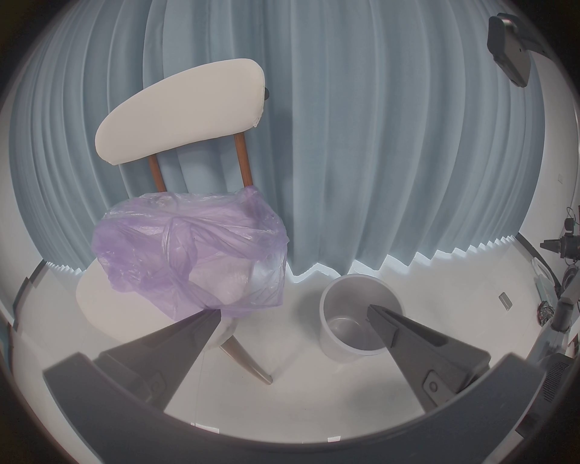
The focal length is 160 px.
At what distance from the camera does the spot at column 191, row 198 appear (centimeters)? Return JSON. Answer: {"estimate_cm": 34}
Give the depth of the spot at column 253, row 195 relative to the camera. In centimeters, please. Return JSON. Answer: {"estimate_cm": 36}
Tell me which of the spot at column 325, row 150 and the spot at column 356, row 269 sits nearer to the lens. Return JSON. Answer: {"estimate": "spot at column 325, row 150"}
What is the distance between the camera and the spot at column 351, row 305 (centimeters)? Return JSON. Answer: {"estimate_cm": 47}
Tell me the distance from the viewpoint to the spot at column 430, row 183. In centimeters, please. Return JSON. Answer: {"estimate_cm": 48}
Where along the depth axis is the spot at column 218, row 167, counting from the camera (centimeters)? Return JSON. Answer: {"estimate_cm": 48}
